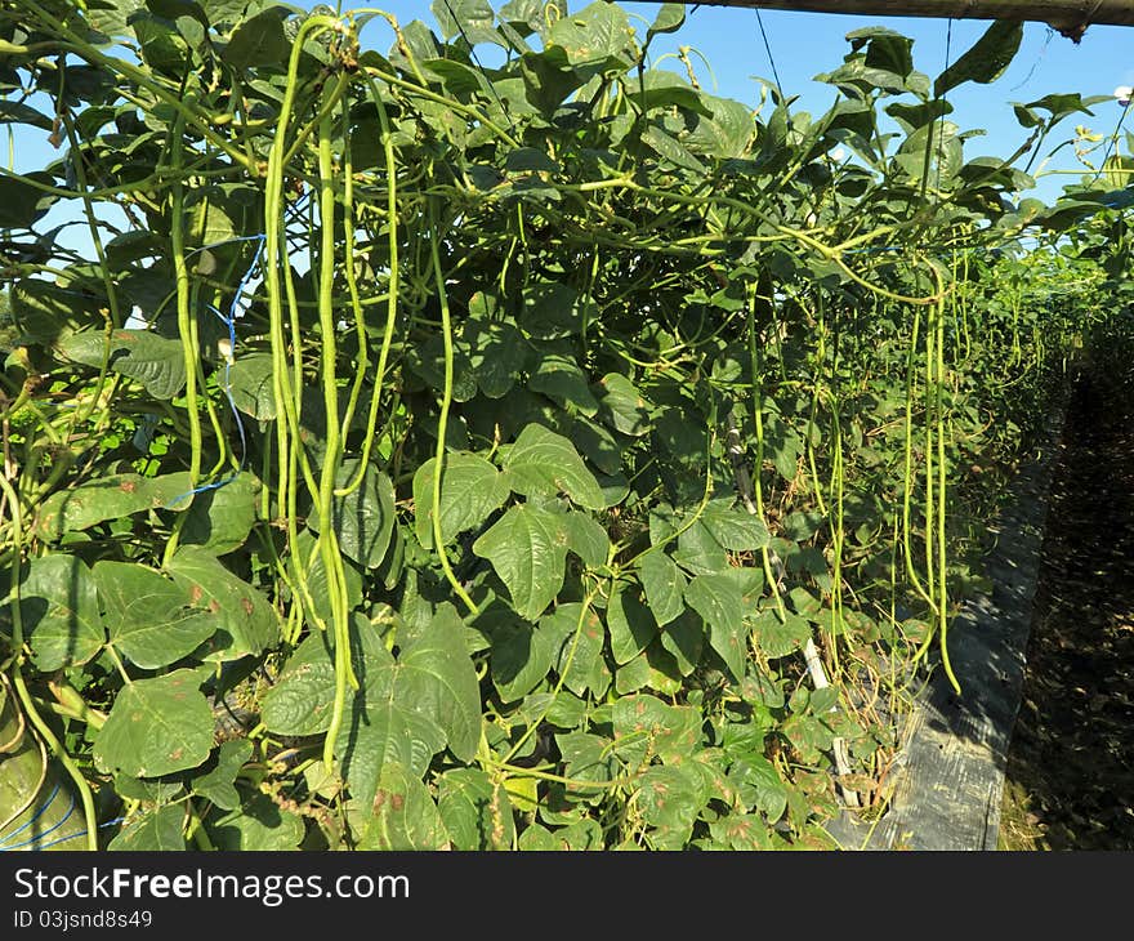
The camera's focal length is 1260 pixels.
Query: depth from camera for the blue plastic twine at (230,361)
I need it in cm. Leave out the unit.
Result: 94.7
